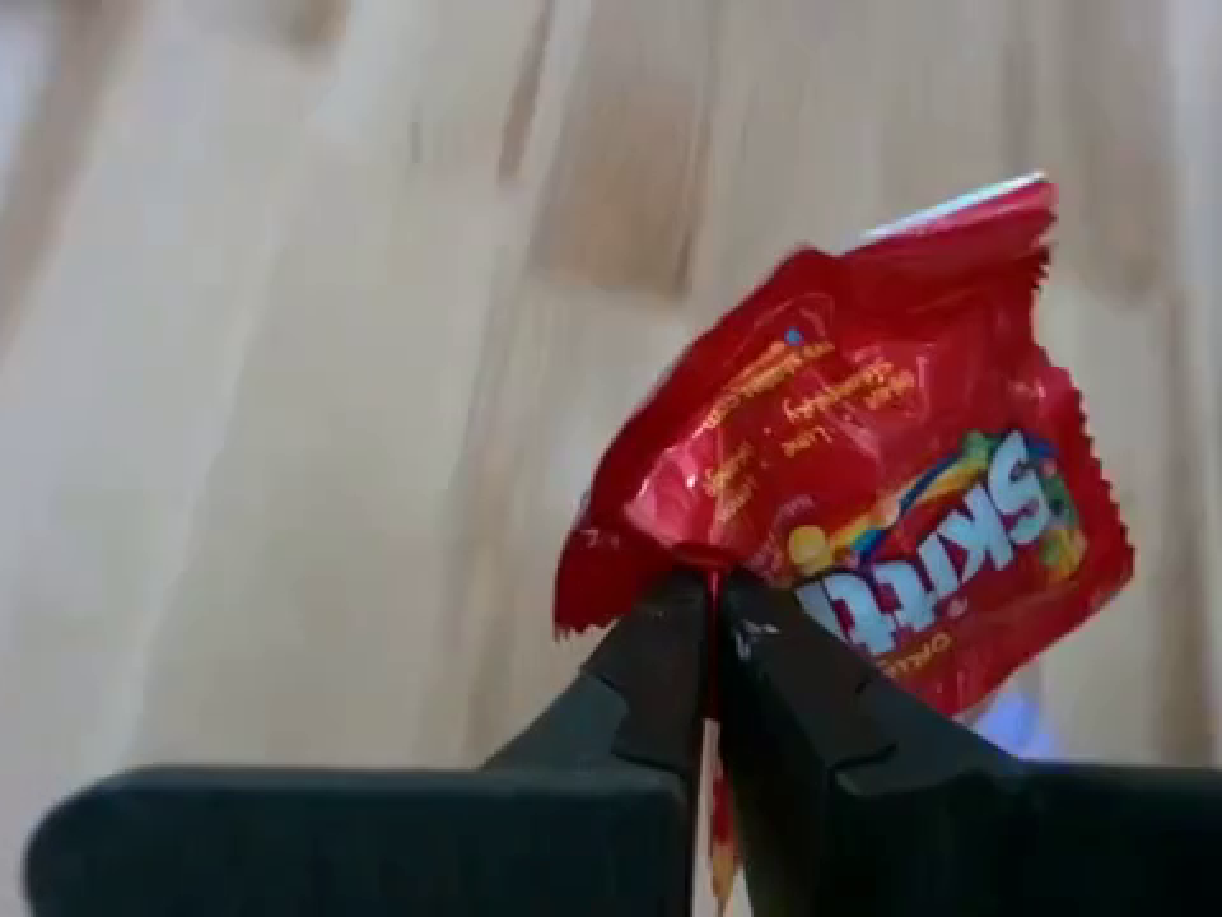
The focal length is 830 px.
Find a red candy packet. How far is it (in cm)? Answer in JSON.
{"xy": [849, 454], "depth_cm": 10.3}
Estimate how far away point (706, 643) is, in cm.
8.4
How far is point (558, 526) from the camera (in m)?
0.17
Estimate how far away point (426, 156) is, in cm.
18.7
